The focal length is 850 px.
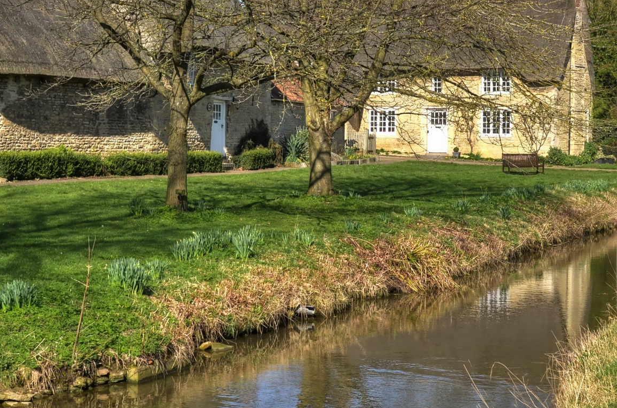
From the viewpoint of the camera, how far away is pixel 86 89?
78.6 feet

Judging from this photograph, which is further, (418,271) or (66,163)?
(66,163)

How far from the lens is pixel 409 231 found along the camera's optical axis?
47.4 ft

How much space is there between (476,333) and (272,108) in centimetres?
2222

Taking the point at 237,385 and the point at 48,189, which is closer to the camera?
the point at 237,385

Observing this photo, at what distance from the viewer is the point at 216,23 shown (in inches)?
506

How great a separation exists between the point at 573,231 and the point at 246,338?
36.1 feet

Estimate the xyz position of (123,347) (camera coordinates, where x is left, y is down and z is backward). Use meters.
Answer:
(1.92, 1.49, -8.77)

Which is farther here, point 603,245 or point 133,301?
point 603,245

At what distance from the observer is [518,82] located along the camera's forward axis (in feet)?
47.7

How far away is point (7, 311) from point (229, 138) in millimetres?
21410

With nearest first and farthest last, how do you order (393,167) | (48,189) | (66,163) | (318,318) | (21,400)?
(21,400) < (318,318) < (48,189) < (66,163) < (393,167)

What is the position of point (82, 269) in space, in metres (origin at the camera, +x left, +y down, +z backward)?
(2.78, 0.81, -10.37)

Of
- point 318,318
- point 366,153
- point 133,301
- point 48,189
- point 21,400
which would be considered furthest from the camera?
point 366,153

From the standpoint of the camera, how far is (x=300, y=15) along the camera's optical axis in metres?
12.1

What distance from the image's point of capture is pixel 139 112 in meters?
25.8

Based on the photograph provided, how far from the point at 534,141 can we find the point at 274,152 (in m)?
17.1

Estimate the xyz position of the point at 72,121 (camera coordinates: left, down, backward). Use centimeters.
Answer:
(667, -232, -2360)

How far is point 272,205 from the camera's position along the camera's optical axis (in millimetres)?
16917

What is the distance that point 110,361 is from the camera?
342 inches

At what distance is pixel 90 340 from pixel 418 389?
3.37 m

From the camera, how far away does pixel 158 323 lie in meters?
9.31

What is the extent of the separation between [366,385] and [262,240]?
416 cm
